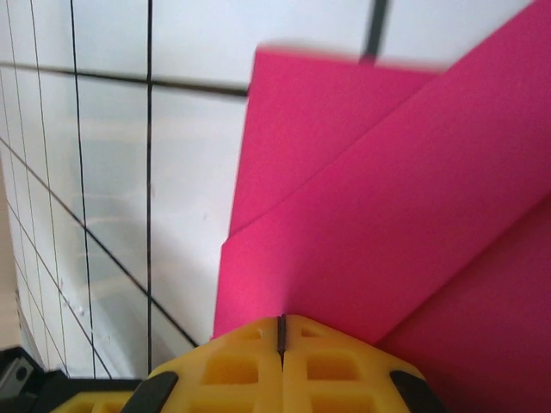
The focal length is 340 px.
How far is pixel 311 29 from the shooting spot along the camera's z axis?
0.252 feet

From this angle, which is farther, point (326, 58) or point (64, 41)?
point (64, 41)

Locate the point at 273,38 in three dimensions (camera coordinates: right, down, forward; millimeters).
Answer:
(0, -43, 85)

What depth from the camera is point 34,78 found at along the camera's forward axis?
0.283 meters

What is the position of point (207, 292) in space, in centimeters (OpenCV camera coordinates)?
(-2.5, 3.1, 12.7)

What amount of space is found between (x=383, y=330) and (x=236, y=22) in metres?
0.088

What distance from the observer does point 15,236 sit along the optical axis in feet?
1.715

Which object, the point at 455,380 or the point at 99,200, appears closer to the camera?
the point at 455,380

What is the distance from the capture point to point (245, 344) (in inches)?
2.92

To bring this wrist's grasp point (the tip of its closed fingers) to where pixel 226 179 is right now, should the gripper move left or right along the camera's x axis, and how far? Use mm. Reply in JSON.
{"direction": "left", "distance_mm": 17}

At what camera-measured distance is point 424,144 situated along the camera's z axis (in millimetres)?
62

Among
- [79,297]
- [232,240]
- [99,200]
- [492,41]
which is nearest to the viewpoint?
[492,41]

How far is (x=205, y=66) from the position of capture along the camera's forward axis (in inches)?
4.23

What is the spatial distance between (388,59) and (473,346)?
56 millimetres

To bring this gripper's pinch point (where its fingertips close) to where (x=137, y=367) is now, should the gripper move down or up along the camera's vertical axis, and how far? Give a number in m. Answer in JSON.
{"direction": "down", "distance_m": 0.057}

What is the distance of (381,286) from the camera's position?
0.237 feet

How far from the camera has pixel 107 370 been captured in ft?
0.801

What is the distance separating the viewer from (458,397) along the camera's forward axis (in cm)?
6.5

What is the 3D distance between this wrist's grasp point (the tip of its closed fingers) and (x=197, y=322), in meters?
0.055

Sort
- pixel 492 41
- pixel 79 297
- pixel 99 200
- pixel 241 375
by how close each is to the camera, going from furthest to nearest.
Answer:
pixel 79 297 → pixel 99 200 → pixel 241 375 → pixel 492 41

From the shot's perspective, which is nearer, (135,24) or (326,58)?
(326,58)

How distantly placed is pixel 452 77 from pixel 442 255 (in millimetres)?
31

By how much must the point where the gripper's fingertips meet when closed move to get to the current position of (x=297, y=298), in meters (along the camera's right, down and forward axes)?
(0.004, -0.011, -0.003)

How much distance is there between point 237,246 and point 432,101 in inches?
2.70

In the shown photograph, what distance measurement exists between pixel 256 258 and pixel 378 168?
0.155 feet

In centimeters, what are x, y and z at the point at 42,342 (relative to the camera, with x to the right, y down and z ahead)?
(-32.2, 18.4, 46.7)

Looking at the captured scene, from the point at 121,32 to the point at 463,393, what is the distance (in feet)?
0.572
